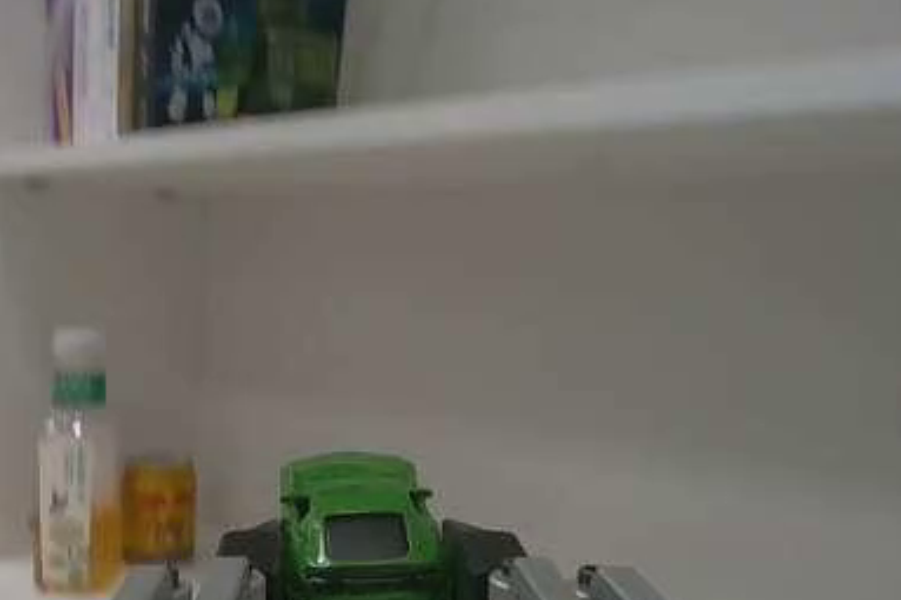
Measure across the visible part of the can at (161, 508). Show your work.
True size: about 5.7 cm
Opposite edges: (125, 508), (194, 508)
Apparent size = 194 - 125 = 69 px
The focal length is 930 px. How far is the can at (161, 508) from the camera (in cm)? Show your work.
Depth = focal length * true size / apparent size = 930 * 5.7 / 69 = 76.8 cm
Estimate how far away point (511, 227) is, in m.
0.68
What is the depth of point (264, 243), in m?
0.85
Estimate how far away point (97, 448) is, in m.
0.71
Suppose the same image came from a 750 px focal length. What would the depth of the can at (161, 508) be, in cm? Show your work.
Depth = focal length * true size / apparent size = 750 * 5.7 / 69 = 62.0 cm
